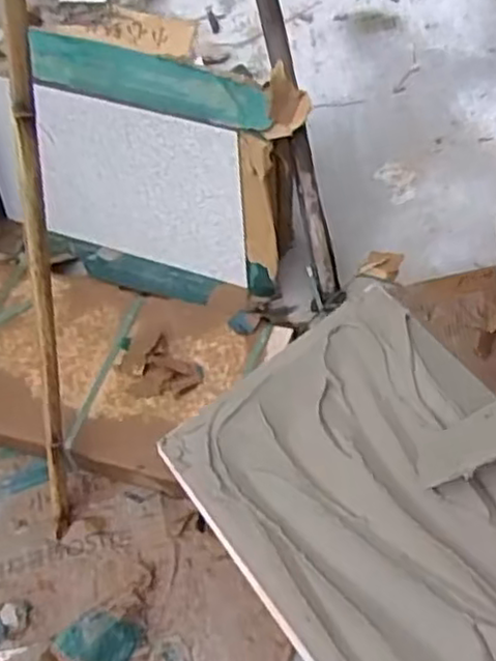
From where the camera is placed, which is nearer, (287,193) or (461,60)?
(287,193)

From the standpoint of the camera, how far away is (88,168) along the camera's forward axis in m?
1.386

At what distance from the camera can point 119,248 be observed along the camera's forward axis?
1.479 meters

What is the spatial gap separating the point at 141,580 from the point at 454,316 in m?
0.695

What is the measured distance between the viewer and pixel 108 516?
1204 mm

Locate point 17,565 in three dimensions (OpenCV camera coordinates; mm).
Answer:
(-364, 384, 1191)

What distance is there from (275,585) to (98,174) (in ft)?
3.117

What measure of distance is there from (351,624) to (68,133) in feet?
3.424

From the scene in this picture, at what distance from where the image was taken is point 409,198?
4.684 ft

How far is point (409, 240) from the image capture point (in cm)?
136.0

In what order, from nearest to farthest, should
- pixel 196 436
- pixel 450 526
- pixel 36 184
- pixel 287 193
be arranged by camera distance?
1. pixel 450 526
2. pixel 196 436
3. pixel 36 184
4. pixel 287 193

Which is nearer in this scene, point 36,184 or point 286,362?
point 286,362

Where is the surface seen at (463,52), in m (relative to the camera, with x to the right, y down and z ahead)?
(0.508, -0.645, 1.592)

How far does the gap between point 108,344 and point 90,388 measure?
0.322ft

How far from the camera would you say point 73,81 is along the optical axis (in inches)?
50.76

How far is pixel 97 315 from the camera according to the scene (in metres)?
1.350

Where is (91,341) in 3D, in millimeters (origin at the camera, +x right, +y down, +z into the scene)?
(-270, 24, 1316)

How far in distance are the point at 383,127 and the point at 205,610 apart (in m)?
1.050

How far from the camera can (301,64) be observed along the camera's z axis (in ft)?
5.435

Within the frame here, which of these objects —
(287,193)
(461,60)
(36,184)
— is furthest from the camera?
(461,60)

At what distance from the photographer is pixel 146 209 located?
1385 mm

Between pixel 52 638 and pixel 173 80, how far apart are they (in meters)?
0.912
